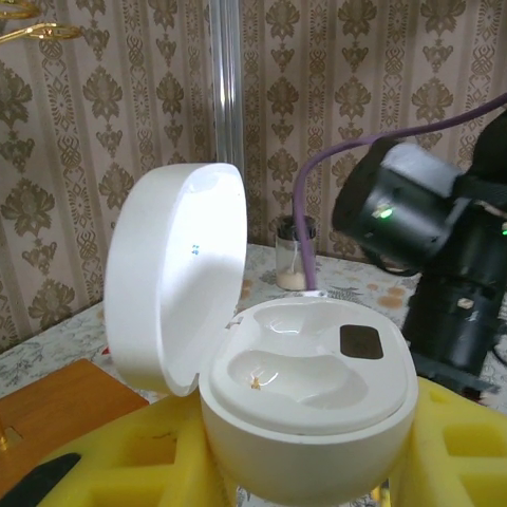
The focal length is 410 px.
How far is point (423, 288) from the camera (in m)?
0.27
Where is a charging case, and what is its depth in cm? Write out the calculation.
Pixel: (306, 406)
Endpoints: (120, 215), (386, 477)
Apparent size = sqrt((386 - 120)^2 + (477 - 215)^2) = 373 px
Real size: about 5.9 cm
Depth = focal length * real size / apparent size = 410 * 5.9 / 373 = 6.5 cm
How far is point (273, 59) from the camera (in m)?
0.78
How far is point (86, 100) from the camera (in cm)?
56.3
